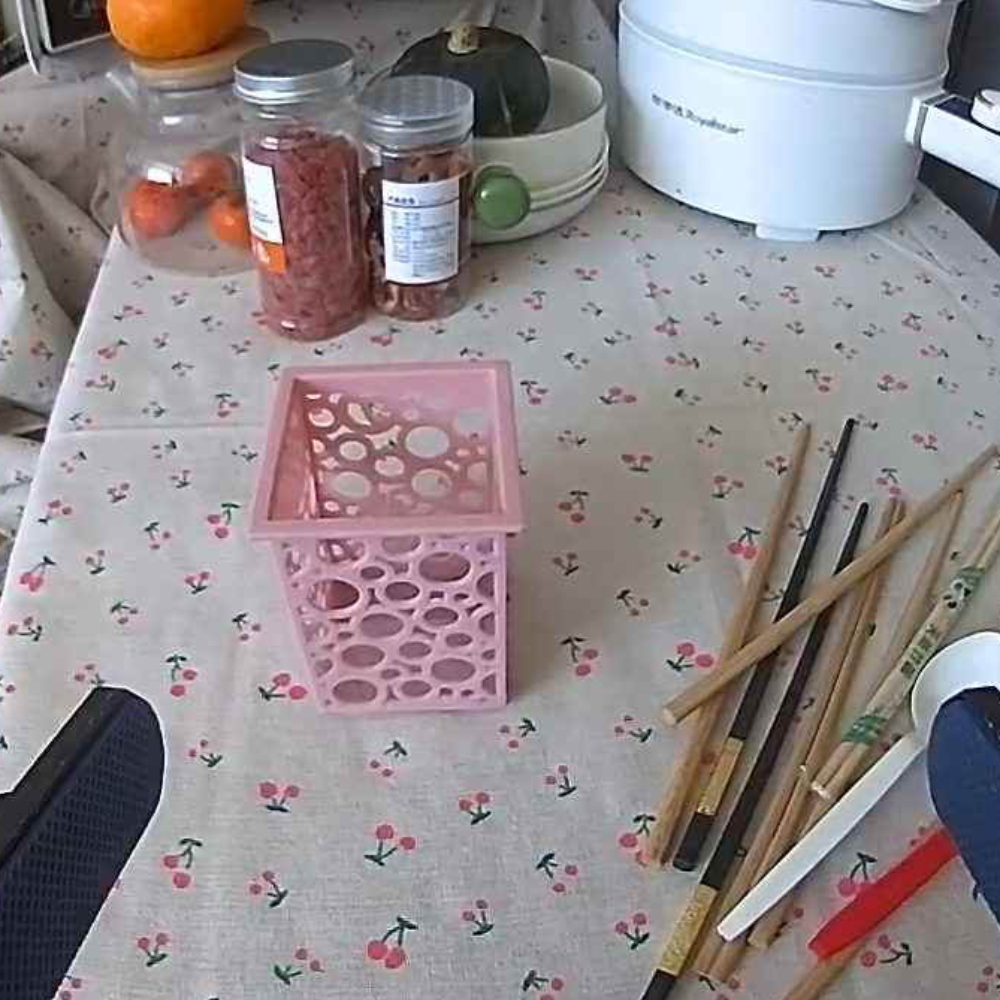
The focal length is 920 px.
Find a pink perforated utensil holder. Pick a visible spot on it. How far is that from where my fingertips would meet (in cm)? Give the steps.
Where the fingertips would meet: pixel (549, 673), depth: about 13.1 cm
Pink perforated utensil holder: pixel (425, 597), depth: about 27.5 cm
Ahead = object depth - fingertip depth = 27.5 - 13.1 = 14.4 cm
Right of the fingertips: about -3.8 cm
Down from the fingertips: about 1.5 cm
Distance = sqrt(ahead^2 + right^2 + down^2) = sqrt(14.4^2 + (-3.8)^2 + 1.5^2) = 15.0 cm
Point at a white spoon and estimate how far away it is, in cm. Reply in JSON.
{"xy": [981, 656], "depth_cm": 32.0}
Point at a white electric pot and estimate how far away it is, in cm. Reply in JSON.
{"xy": [782, 84], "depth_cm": 49.7}
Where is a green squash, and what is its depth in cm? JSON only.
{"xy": [507, 76], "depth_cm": 52.0}
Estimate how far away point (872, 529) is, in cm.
39.4
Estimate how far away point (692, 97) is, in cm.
52.8
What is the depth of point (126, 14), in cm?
42.6
